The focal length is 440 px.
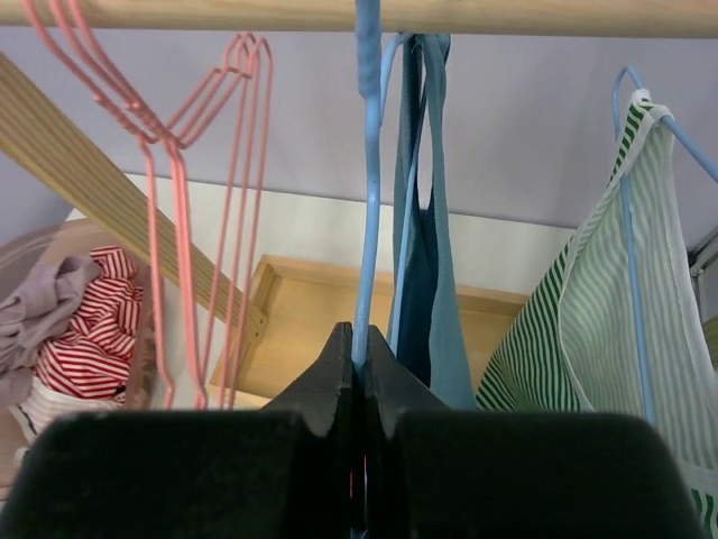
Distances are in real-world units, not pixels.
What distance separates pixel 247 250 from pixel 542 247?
511 mm

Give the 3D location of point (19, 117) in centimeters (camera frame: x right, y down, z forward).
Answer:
(-22.6, -10.3, 28.5)

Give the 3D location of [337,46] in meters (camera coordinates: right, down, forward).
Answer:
(-0.033, -0.283, 0.542)

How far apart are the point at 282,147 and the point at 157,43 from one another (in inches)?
9.03

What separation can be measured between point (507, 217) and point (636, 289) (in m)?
0.475

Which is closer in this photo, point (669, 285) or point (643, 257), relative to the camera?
point (669, 285)

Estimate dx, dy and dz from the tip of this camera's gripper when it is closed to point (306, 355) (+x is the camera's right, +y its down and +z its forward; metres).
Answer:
(-0.086, 0.106, 0.530)

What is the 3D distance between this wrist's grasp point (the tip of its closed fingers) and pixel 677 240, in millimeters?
222

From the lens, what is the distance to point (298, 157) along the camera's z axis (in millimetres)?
756

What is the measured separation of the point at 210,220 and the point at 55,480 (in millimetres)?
865

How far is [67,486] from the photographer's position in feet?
0.100

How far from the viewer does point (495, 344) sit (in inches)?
25.41

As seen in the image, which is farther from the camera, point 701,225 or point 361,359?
point 701,225

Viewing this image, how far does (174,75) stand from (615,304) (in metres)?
0.660

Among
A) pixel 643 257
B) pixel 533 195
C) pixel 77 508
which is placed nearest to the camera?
pixel 77 508

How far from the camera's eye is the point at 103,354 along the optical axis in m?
0.632

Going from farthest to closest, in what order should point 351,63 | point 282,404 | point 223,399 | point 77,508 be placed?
point 223,399
point 351,63
point 282,404
point 77,508

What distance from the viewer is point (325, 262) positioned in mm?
763

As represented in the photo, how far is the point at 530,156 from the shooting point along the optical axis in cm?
62.1

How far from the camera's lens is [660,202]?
277 millimetres

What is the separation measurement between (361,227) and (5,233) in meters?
0.683

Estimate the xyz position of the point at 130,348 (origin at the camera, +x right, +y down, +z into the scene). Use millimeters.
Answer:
(-347, 111, 649)

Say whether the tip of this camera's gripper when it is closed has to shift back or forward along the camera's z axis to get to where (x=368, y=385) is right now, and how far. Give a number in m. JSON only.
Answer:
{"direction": "back", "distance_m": 0.057}

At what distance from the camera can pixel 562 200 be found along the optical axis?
68.3 cm

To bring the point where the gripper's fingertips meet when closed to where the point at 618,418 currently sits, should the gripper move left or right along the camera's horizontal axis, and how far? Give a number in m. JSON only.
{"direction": "right", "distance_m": 0.022}

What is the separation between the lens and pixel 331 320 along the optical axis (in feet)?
2.300

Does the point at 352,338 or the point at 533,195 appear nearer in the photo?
the point at 352,338
